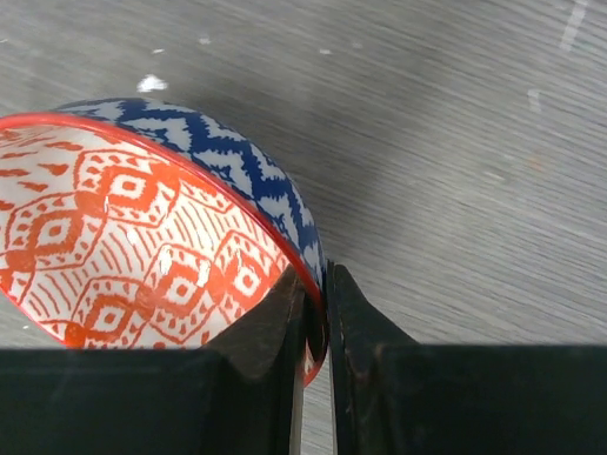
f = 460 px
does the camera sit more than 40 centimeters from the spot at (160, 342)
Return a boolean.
False
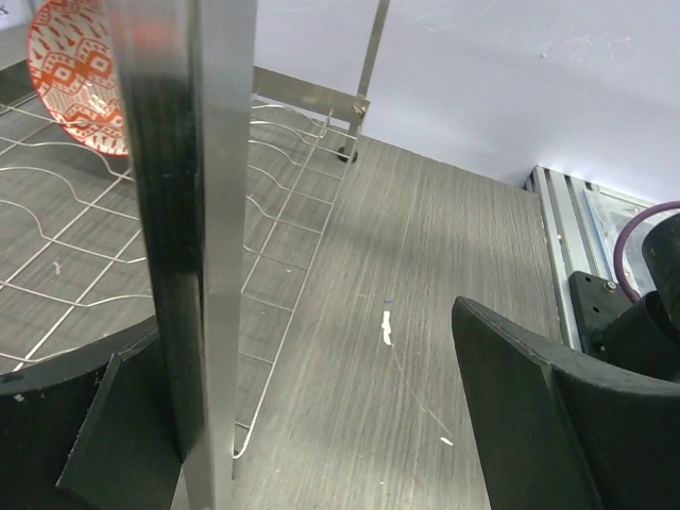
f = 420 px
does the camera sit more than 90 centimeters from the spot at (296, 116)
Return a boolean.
False
